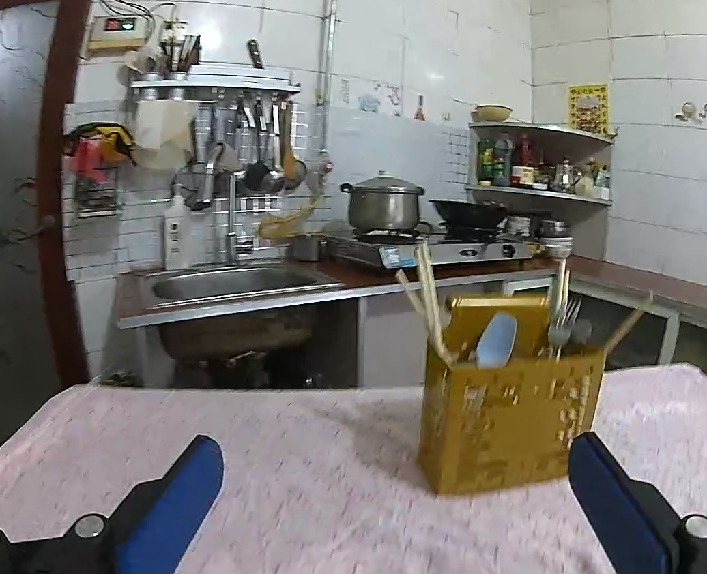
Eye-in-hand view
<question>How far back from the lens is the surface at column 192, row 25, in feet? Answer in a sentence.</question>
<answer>It's about 4 ft away.</answer>
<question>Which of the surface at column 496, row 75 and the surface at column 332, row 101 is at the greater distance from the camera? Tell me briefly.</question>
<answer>Farther: the surface at column 496, row 75</answer>
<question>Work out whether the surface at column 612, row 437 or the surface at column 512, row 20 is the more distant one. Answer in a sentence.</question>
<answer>The surface at column 512, row 20 is further.</answer>
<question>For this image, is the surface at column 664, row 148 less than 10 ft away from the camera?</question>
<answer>Yes</answer>
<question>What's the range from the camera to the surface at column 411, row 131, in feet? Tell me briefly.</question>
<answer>Depth: 6 ft.</answer>
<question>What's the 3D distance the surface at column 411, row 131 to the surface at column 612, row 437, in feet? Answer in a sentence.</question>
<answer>That's roughly 5 ft.</answer>
